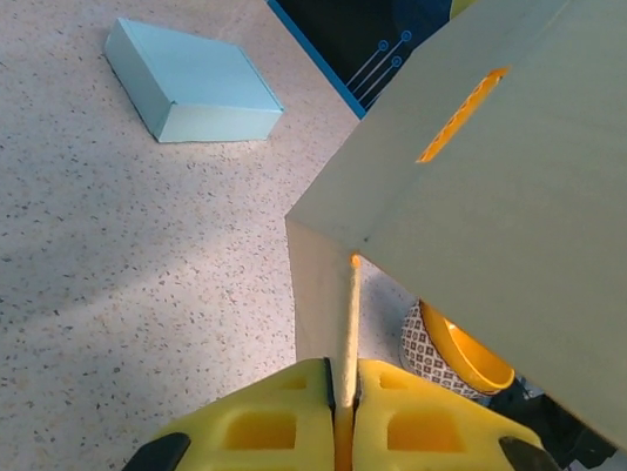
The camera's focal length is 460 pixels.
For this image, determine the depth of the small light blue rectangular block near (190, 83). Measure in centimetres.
approx. 41.9 cm
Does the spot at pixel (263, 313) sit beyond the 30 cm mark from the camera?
yes
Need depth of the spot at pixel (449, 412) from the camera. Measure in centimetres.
approx. 6.8 cm
